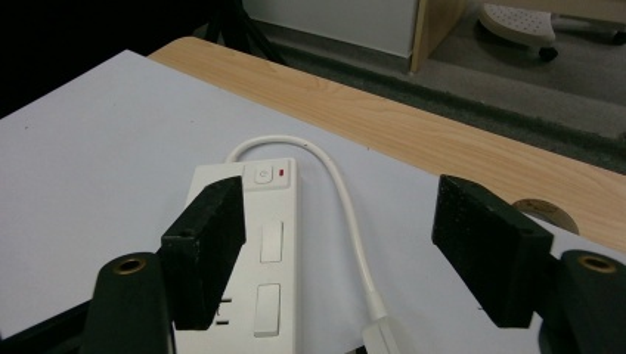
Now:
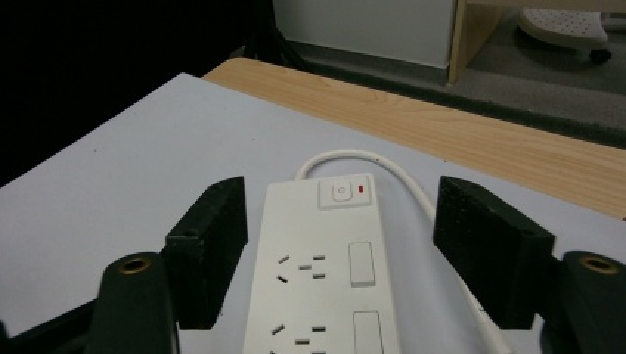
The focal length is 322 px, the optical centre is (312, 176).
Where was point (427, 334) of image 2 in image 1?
[327, 304]
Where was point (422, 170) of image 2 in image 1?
[346, 156]
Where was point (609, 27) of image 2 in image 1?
[560, 27]
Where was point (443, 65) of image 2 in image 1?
[406, 54]
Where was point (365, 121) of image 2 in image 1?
[304, 108]
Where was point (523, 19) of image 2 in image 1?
[483, 14]
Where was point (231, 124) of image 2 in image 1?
[171, 106]
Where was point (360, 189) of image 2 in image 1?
[281, 173]
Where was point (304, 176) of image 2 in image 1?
[235, 159]
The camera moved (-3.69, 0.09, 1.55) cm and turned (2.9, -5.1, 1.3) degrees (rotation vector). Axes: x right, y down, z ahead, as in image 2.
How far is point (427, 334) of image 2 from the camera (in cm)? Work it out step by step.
In image 1: (327, 304)
Lens distortion: small
With the camera's turn undone = (327, 304) rotated by (-2.9, 5.1, -1.3) degrees = (360, 324)
Disparity in x = 360 − 427 = -67 px
Pixels from centre = 360 − 312 = 48 px
Depth = (focal length × move right − pixels from centre × move ahead) / disparity = (322 × (-3.69) − 48 × 1.55) / (-67) = (-1188.18 − 74.4) / (-67) = -1262.58 / (-67) = 18.8 cm
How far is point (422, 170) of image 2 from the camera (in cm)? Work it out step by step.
In image 1: (346, 156)
Lens distortion: small
With the camera's turn undone = (346, 156) rotated by (-2.9, 5.1, -1.3) degrees = (375, 171)
Disparity in x = 375 − 422 = -47 px
Pixels from centre = 375 − 312 = 63 px
Depth = (focal length × move right − pixels from centre × move ahead) / disparity = (322 × (-3.69) − 63 × 1.55) / (-47) = (-1188.18 − 97.65) / (-47) = -1285.83 / (-47) = 27.4 cm
